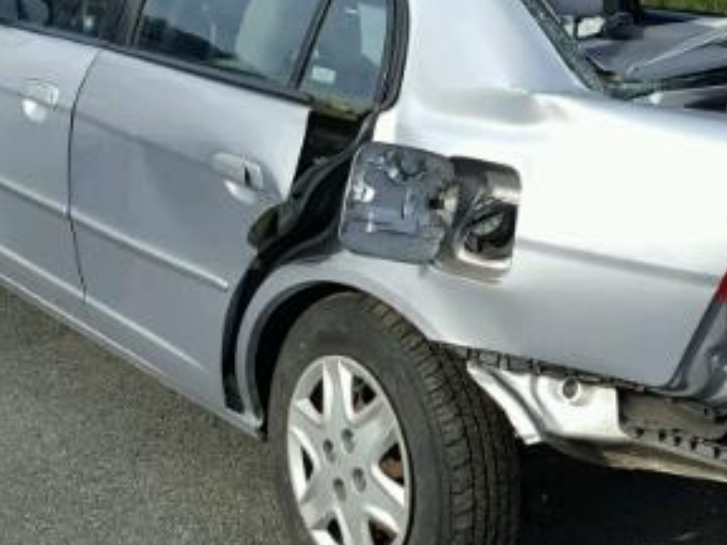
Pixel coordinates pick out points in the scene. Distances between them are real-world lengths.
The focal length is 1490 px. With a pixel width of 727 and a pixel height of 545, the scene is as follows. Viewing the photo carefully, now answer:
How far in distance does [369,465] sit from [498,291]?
1.81ft

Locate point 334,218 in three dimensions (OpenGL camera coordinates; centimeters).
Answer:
(-6, 11, -312)

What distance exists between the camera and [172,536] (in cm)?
367

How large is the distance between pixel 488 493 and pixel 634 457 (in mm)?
307

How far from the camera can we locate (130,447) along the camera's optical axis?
4120mm

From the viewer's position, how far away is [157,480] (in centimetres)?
393

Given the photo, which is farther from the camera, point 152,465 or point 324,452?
point 152,465

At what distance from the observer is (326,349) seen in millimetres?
3178

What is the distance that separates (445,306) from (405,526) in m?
0.50

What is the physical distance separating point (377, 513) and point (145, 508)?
86 cm

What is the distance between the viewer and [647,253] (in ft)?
8.60

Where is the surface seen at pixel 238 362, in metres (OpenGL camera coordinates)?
(-0.28, -0.20, -3.47)

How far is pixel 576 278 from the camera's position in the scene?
2699 mm

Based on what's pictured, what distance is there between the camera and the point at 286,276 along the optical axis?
10.6ft

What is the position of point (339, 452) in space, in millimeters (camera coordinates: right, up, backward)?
(-47, -378, -3211)

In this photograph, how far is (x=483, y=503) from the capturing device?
9.75ft

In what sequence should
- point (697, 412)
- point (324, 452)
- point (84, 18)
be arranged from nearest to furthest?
point (697, 412), point (324, 452), point (84, 18)

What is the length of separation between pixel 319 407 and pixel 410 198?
58 centimetres

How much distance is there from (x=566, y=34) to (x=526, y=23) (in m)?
0.10

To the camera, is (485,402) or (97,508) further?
(97,508)

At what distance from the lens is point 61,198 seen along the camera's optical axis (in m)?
3.99

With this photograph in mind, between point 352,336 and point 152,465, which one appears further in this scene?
point 152,465

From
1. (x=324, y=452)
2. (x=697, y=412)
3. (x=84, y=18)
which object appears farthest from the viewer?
(x=84, y=18)
